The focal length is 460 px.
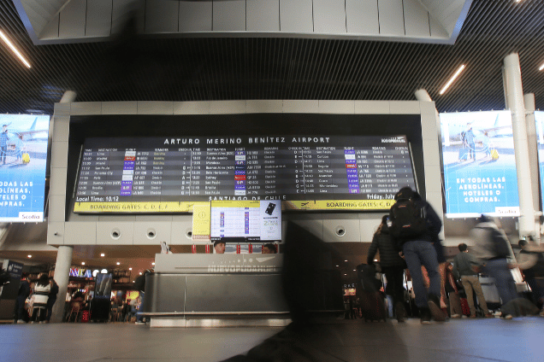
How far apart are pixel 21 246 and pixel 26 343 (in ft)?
37.2

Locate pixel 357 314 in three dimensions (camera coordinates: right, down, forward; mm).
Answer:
(2602, 4068, 14251)

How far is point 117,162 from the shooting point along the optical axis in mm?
10892

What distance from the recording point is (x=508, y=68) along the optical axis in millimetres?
10891

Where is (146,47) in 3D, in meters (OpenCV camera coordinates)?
(-0.37, -0.39, 1.33)

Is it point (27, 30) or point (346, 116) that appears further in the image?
point (346, 116)

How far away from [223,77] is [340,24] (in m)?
3.19

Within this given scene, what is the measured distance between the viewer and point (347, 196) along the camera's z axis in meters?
10.8

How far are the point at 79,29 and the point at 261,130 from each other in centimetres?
441

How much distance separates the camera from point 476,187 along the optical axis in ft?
35.5

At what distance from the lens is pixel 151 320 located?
663 centimetres

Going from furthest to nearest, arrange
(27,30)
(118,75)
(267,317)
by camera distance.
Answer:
(27,30) > (267,317) > (118,75)

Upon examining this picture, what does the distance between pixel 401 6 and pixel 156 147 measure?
6389 millimetres

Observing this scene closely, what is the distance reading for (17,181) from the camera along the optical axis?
10.3 m

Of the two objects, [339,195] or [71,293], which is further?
[71,293]

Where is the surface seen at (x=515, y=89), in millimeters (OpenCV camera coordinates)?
(5581, -2117, 10834)

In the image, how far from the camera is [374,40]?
9725 mm

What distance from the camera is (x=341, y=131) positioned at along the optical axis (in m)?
11.7

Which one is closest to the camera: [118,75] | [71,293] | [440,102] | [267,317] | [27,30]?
[118,75]

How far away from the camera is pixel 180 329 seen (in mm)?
5836

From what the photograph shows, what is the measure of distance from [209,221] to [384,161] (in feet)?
14.6

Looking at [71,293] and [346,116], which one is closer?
[346,116]

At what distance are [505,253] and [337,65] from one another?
264 inches
